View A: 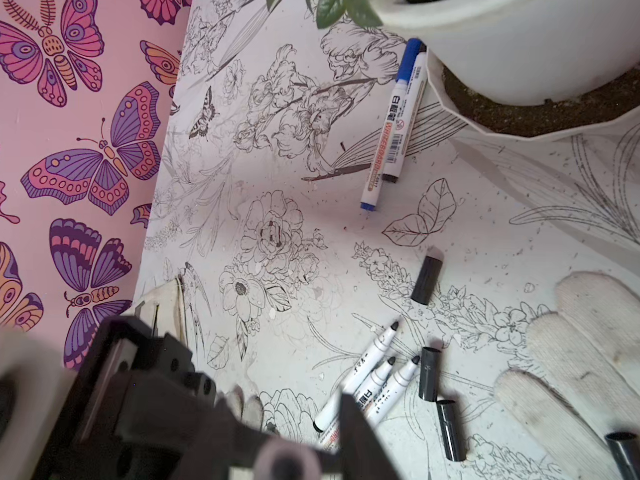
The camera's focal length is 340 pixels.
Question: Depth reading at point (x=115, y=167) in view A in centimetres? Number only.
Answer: 63

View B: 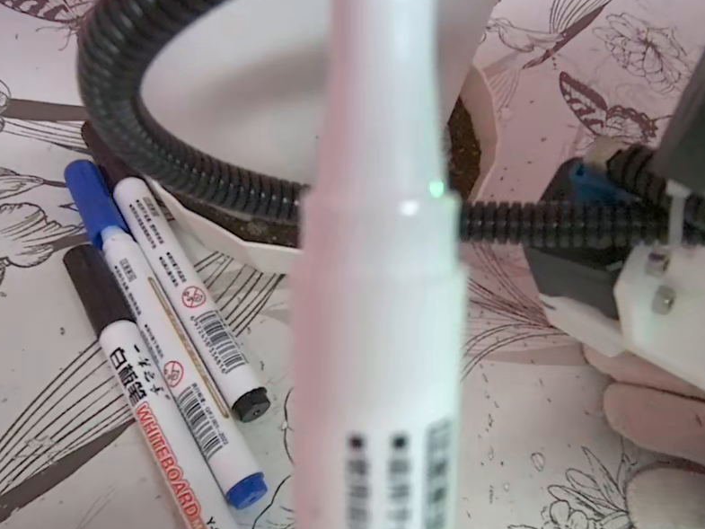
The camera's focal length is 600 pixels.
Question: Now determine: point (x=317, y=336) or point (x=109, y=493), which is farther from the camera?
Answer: point (x=109, y=493)

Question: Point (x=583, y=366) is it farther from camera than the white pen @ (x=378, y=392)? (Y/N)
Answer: Y

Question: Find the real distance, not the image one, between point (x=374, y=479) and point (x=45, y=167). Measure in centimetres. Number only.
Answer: 25

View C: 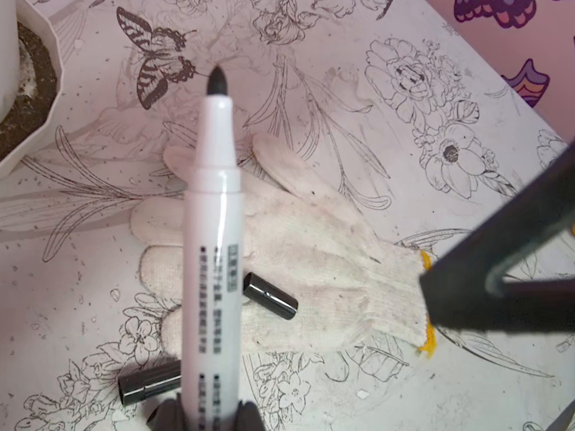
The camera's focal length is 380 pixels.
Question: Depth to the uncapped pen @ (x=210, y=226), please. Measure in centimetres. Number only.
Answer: 8

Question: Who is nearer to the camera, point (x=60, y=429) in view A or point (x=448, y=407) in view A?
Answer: point (x=60, y=429) in view A

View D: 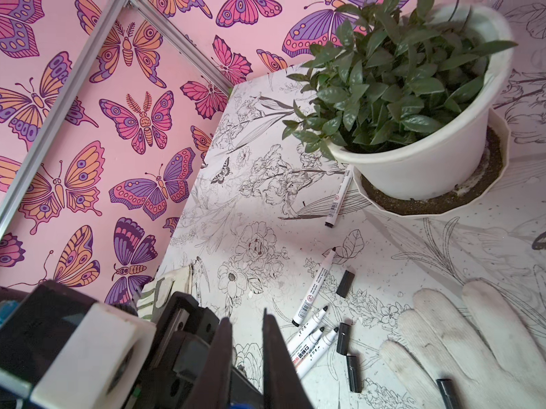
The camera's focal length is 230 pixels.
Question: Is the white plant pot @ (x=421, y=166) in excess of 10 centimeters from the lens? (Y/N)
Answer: Y

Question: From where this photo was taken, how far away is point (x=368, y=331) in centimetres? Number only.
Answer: 31

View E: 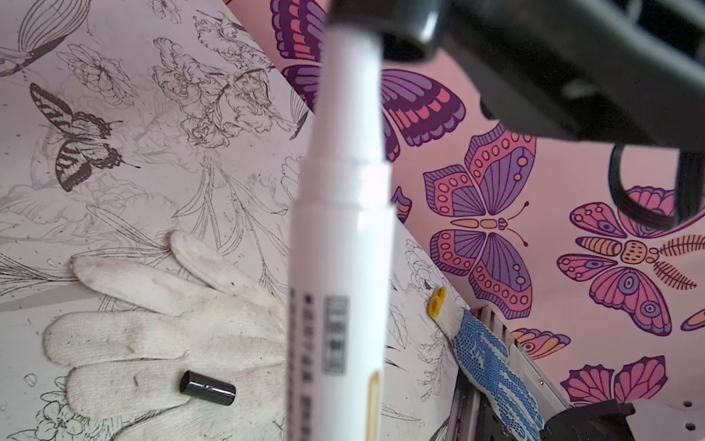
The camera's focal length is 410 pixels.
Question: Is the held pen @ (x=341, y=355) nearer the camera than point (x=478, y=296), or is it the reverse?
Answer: held pen @ (x=341, y=355)

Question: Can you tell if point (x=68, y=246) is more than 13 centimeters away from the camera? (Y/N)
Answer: Y

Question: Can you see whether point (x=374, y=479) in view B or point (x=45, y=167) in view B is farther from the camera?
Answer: point (x=45, y=167) in view B

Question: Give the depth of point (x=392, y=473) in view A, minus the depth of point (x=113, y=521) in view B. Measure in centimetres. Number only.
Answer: -11

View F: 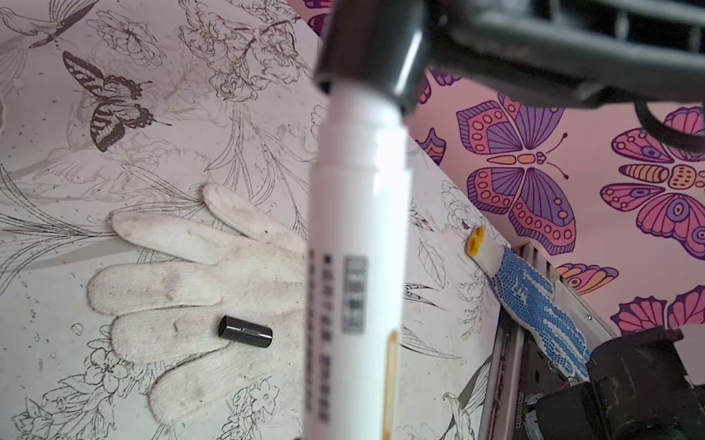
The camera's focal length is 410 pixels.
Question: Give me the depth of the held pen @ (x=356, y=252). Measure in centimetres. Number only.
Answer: 5

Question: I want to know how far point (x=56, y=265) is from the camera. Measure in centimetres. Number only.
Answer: 23

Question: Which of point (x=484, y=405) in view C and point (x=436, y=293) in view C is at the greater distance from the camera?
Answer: point (x=484, y=405) in view C

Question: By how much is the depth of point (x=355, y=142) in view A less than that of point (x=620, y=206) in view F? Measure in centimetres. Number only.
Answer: 26

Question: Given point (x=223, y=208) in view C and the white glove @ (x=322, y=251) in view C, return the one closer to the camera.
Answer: point (x=223, y=208) in view C

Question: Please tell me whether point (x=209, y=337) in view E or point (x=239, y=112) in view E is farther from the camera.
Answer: point (x=239, y=112) in view E

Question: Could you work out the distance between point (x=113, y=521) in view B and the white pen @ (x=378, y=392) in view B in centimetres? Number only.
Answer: 18

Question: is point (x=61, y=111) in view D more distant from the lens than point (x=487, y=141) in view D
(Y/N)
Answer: Y

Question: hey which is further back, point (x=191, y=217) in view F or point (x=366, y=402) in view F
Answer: point (x=191, y=217) in view F

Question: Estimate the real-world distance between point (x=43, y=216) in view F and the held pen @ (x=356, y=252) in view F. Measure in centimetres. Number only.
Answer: 27

